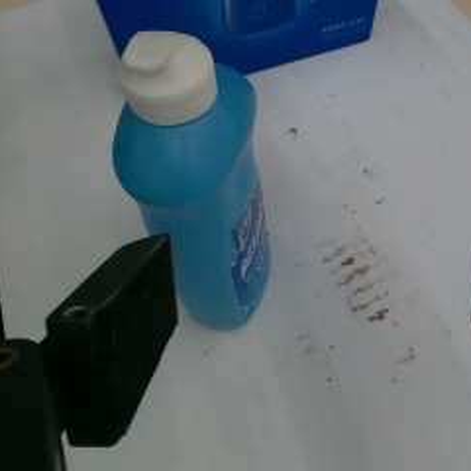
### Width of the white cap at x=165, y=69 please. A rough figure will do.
3 centimetres.

